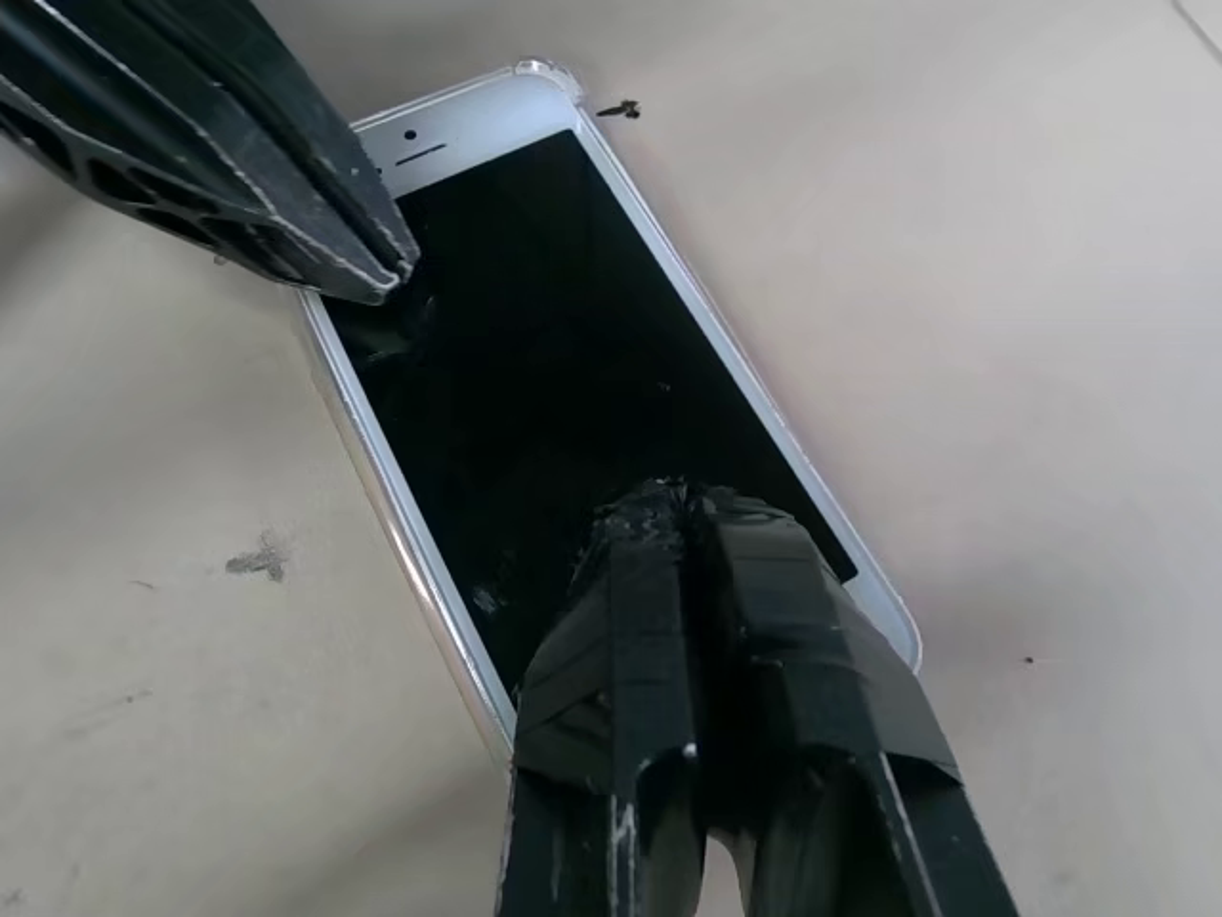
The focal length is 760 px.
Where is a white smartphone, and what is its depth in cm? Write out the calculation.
Pixel: (554, 367)
Opposite edges: (385, 521), (735, 346)
Apparent size = sqrt((735 - 385)^2 + (521 - 346)^2) = 391 px
Real size ≈ 6.2 cm
Depth = focal length * real size / apparent size = 760 * 6.2 / 391 = 12.1 cm
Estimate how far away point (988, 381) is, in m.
0.13
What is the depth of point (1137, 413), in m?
0.13
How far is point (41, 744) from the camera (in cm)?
10.0
